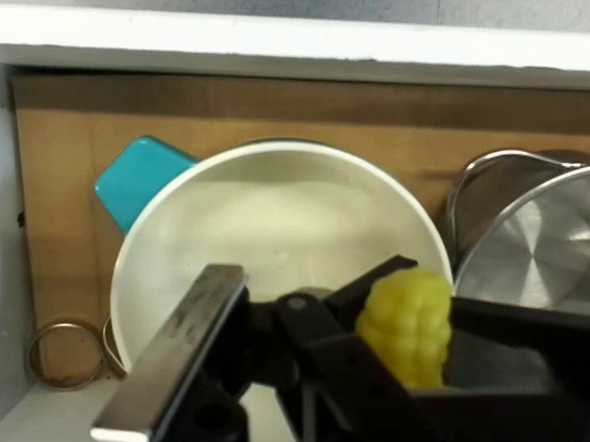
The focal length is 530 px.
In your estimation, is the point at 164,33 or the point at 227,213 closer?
the point at 164,33

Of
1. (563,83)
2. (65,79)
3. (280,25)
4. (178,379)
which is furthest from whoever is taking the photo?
(65,79)

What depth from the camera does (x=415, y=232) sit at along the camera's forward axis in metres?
0.203

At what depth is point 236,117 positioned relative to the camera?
24.0 cm

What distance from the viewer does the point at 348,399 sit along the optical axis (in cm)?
8.4

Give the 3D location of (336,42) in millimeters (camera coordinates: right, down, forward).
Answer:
(13, -56, 165)

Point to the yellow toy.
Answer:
[405, 327]

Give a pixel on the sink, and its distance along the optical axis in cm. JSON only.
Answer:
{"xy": [319, 39], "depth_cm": 16.4}

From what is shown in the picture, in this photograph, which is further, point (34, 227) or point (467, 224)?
point (34, 227)

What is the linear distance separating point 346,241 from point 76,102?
5.35 inches

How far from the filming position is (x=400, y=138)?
242mm

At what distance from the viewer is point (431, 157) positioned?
0.802 ft

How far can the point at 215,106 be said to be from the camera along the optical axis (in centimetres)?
23.9

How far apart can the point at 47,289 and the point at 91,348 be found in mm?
35

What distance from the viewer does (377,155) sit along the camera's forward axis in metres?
0.244

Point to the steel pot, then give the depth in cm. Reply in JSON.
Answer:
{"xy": [549, 244], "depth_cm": 24.6}

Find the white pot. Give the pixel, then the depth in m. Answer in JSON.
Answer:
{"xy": [276, 202], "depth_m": 0.247}

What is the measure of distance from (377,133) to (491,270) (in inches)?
3.17

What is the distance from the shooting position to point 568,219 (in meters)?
0.245

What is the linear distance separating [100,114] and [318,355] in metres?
0.183

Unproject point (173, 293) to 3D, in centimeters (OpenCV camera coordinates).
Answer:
(-5.3, 3.2, 23.7)
